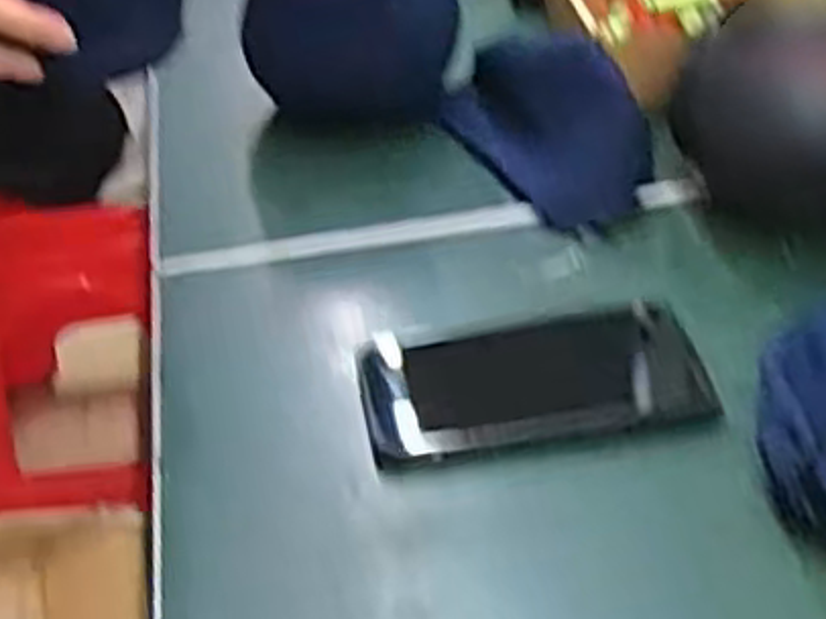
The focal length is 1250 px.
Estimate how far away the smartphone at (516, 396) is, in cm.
54.7
